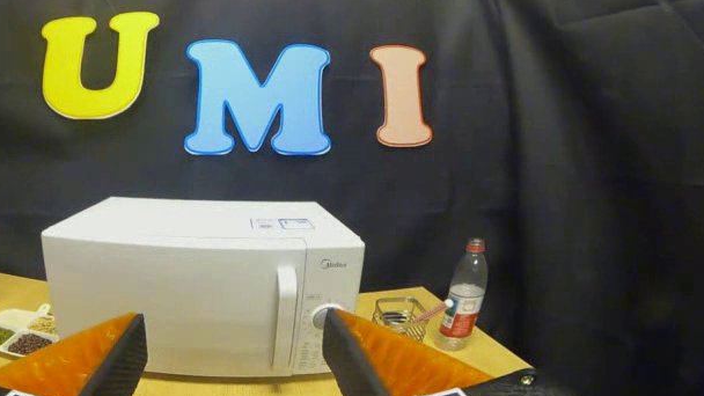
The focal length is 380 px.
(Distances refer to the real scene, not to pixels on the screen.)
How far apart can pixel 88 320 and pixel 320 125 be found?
27.34 inches

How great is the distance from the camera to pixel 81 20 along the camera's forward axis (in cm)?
66.0

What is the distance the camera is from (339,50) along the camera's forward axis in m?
0.888

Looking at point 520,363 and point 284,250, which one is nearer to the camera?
point 284,250

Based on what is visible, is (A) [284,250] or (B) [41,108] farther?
(B) [41,108]

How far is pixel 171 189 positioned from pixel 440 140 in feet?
2.284

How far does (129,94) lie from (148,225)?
1.652ft

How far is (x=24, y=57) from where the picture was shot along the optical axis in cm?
61.2

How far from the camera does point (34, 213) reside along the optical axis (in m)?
0.666

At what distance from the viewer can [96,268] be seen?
36.3 centimetres

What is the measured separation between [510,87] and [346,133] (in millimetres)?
494

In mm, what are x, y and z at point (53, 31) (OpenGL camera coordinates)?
(-710, 478, -634)

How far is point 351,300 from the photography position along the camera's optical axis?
45.1 cm

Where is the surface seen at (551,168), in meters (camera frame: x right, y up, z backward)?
(0.499, 0.067, -0.837)

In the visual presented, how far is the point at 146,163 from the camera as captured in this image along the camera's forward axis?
0.771 meters

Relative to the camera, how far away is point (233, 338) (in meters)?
0.431

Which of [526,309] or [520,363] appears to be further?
[526,309]
